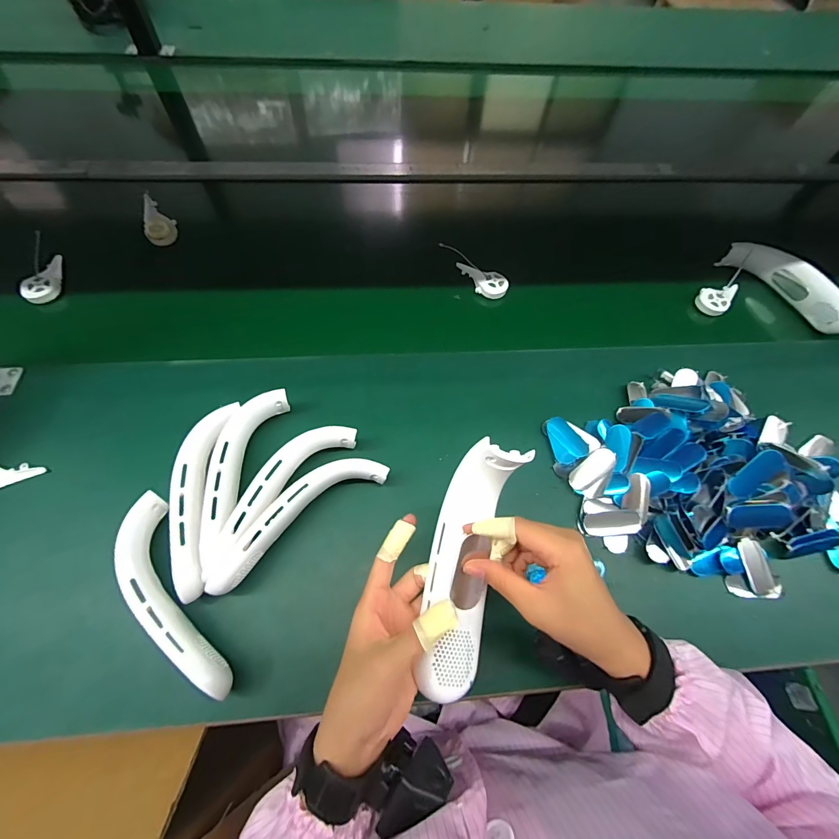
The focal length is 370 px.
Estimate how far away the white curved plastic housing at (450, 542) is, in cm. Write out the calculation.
Edge pixels: (497, 446), (429, 700)
True span ≈ 20.4 cm
Apparent span = √((497 - 429)² + (700 - 446)²) = 263 px
Depth = focal length · true span / apparent span = 370 · 20.4 / 263 = 28.7 cm
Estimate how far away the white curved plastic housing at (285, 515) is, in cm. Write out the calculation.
Edge pixels: (204, 590), (381, 464)
True span ≈ 22.8 cm
Apparent span = √((381 - 204)² + (590 - 464)²) = 217 px
Depth = focal length · true span / apparent span = 370 · 22.8 / 217 = 38.9 cm
